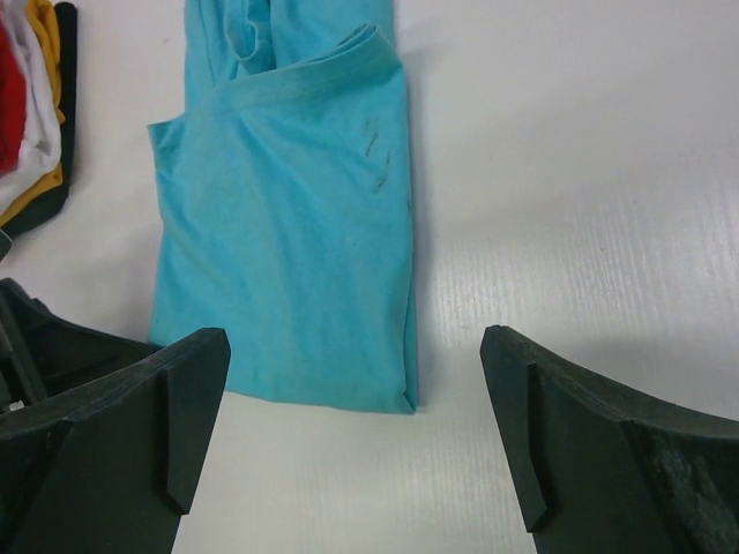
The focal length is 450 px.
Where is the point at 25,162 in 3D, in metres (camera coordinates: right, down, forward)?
(-0.330, -0.112, 0.426)

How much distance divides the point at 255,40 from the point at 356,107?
0.281 feet

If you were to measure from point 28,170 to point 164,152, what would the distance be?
0.18m

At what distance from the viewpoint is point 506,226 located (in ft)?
0.72

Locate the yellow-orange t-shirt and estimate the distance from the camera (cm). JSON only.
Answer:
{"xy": [44, 34], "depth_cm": 47.7}

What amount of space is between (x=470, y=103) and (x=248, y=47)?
0.16 m

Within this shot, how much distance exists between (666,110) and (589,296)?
0.274ft

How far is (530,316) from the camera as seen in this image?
0.21 metres

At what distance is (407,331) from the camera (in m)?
0.24

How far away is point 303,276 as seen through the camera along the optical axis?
0.896 ft

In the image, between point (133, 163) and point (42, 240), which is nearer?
point (133, 163)

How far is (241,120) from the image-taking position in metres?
0.31

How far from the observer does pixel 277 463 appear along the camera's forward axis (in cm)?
28.6

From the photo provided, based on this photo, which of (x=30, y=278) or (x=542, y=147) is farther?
(x=30, y=278)

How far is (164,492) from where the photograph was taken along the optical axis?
0.10 metres

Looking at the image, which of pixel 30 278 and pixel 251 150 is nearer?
pixel 251 150

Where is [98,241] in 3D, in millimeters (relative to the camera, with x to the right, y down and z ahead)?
(-267, -37, 438)

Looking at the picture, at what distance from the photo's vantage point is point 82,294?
0.45m
